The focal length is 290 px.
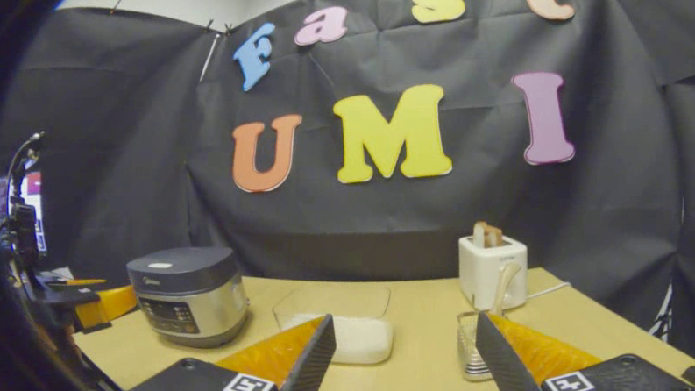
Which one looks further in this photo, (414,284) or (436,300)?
(414,284)

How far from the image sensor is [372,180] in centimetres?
86.8

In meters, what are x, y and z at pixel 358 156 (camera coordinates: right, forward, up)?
(0.034, 0.888, 0.138)

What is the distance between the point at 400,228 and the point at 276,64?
901 millimetres

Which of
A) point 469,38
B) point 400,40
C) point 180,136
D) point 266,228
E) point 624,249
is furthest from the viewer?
point 180,136

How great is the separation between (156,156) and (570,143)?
1.55 metres

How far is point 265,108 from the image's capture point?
1071mm

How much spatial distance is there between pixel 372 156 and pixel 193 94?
1042mm

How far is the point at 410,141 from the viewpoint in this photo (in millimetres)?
814

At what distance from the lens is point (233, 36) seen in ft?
4.09

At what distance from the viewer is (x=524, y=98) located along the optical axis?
65.8 cm

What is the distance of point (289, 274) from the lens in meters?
1.00

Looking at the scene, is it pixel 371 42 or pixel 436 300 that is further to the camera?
pixel 371 42

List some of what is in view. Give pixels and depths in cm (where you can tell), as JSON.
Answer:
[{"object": "chopstick holder", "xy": [470, 346]}, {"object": "rice cooker", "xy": [187, 294], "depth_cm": 43.6}, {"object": "rice container", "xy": [351, 333], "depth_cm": 43.2}, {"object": "toaster", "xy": [492, 267], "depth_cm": 51.4}]

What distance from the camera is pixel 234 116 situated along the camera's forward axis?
44.93 inches

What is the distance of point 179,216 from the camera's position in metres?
1.16

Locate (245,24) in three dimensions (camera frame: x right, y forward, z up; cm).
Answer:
(-59.2, 122.5, 102.9)

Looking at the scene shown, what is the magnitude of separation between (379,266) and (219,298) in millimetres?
518
